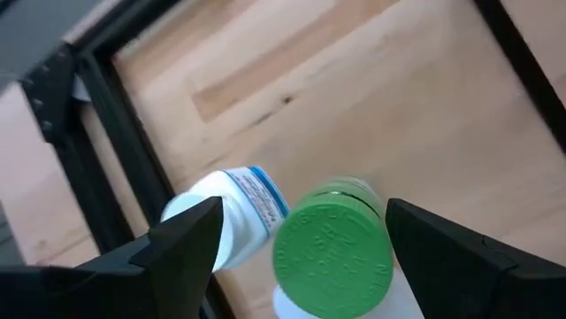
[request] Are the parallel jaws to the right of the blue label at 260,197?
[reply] Yes
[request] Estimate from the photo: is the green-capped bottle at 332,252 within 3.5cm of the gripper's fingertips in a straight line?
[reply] Yes
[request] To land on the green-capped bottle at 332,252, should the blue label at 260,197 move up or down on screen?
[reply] Down
